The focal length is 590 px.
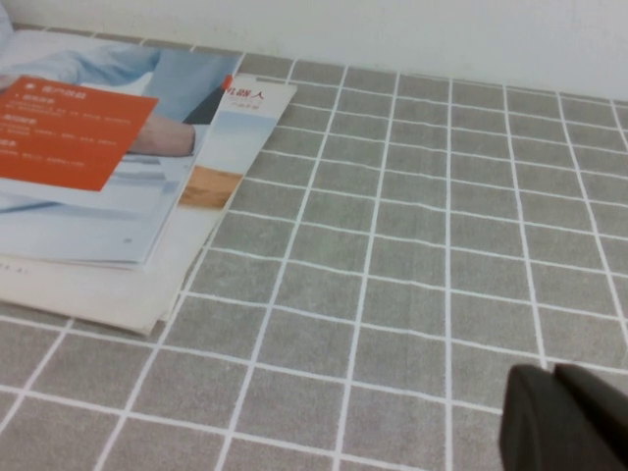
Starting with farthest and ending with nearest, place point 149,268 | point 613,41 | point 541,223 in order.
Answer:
point 613,41, point 541,223, point 149,268

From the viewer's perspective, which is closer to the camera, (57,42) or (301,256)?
(301,256)

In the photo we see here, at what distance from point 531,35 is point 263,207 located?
0.291 meters

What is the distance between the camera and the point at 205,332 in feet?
0.992

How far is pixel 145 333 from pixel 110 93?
0.243m

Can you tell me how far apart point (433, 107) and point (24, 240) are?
332 mm

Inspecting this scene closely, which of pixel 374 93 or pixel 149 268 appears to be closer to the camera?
pixel 149 268

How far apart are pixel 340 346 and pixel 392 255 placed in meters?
0.080

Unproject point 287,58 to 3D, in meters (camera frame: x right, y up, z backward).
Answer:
(-0.022, 0.175, -0.546)

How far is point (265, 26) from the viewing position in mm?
534

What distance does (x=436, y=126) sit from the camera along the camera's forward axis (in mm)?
480

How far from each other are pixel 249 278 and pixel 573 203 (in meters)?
0.234

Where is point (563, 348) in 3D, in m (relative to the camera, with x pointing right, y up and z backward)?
(0.132, -0.052, -0.315)

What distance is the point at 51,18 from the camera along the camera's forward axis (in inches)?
22.17

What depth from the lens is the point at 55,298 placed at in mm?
310

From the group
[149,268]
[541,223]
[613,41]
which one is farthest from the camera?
[613,41]

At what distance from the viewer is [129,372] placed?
0.921 feet

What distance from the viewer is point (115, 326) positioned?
0.984ft

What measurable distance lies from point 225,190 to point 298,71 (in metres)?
0.189

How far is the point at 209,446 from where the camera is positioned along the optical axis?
0.842 ft

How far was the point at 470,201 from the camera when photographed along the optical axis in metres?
0.406

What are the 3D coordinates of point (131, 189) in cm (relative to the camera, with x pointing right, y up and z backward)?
(-11.5, 3.8, -38.1)

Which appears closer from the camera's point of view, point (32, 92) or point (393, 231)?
point (393, 231)
